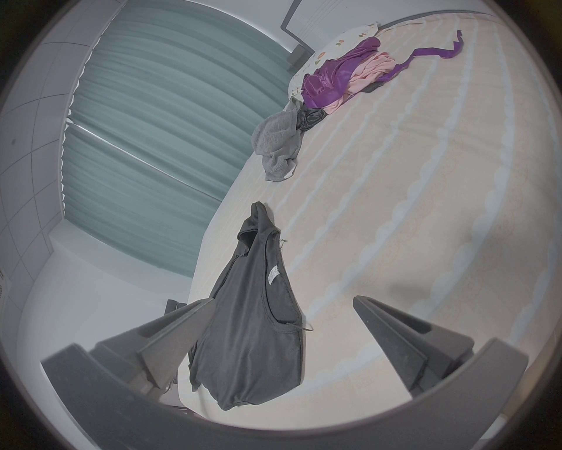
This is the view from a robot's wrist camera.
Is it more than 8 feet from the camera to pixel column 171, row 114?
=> nope
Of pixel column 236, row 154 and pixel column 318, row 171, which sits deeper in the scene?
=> pixel column 236, row 154
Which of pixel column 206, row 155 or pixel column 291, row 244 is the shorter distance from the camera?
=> pixel column 291, row 244
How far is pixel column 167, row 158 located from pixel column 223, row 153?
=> 2.0 feet
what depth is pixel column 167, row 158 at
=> 4.1 feet
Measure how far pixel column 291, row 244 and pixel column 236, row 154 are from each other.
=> 4.8 feet
